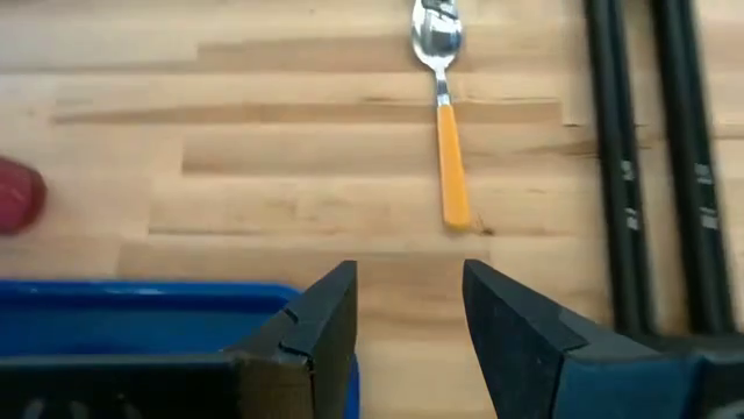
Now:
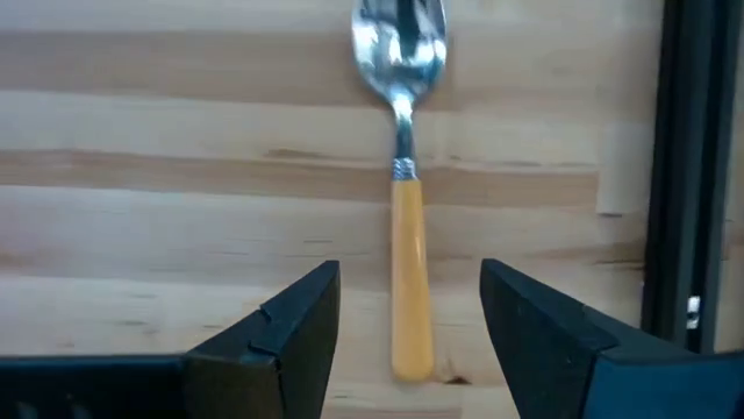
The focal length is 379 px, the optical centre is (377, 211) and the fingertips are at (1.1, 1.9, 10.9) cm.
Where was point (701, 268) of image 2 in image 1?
[627, 155]
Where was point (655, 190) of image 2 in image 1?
[595, 109]
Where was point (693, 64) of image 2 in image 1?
[605, 36]
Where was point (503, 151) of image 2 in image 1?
[501, 92]
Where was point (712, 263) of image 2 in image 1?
[633, 152]
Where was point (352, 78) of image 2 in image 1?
[411, 56]
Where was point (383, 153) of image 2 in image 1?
[430, 96]
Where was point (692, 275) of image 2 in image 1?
[622, 159]
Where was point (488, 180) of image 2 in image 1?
[493, 109]
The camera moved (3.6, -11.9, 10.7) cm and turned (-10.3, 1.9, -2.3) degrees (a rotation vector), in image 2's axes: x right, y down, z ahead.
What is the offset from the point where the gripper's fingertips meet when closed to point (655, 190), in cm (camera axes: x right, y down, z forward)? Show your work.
Match in image 1: (595, 109)
Lens distortion: small
Corrected for the turn = (595, 109) rotated by (10.3, -1.9, 2.3) degrees = (598, 43)
Parallax in y = 43 − 190 = -147 px
Pixels from centre = 43 − 211 = -168 px
Depth = (focal length × move down − pixels from centre × move ahead) ÷ parallax = (379 × (-11.9) − (-168) × 10.7) ÷ (-147) = (-4510.1 − (-1797.6)) ÷ (-147) = -2712.5 ÷ (-147) = 18.5 cm
Right of the camera ≈ 13.8 cm
Down from the camera ≈ -1.0 cm
From the fingertips = (right, down, depth) − fingertips = (13.8, -1.0, 18.5) − (1.1, 1.9, 10.9) = (12.7, -2.9, 7.6) cm
Between the fingers? no
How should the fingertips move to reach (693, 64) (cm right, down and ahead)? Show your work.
Match in image 1: (605, 36)
Lens distortion: small
Corrected for the turn = (605, 36) rotated by (10.3, -1.9, 2.3) degrees = (620, -40)
Parallax in y = -40 − 64 = -104 px
Pixels from centre = -40 − 211 = -251 px
Depth = (focal length × move down − pixels from centre × move ahead) ÷ parallax = (379 × (-11.9) − (-251) × 10.7) ÷ (-104) = (-4510.1 − (-2685.7)) ÷ (-104) = -1824.4 ÷ (-104) = 17.5 cm
Right of the camera ≈ 14.8 cm
Down from the camera ≈ -6.9 cm
From the fingertips = (right, down, depth) − fingertips = (14.8, -6.9, 17.5) − (1.1, 1.9, 10.9) = (13.7, -8.8, 6.6) cm
Between the fingers? no
